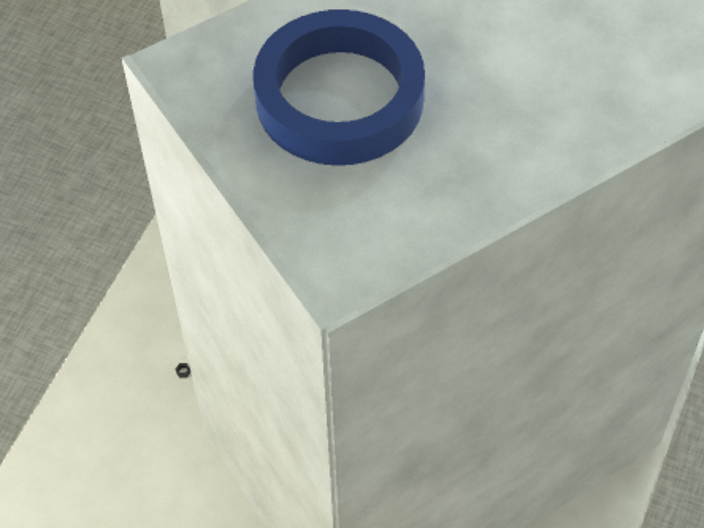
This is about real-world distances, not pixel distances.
- For the log: distance between the spot at 639,49 and the spot at 582,30?
- I get 3.9 centimetres.
- For the log: distance between the spot at 191,330 and the spot at 286,443?
- I get 16.3 centimetres.
- For the log: distance between the spot at 192,88 and the spot at 654,15?
- I get 30.0 centimetres.
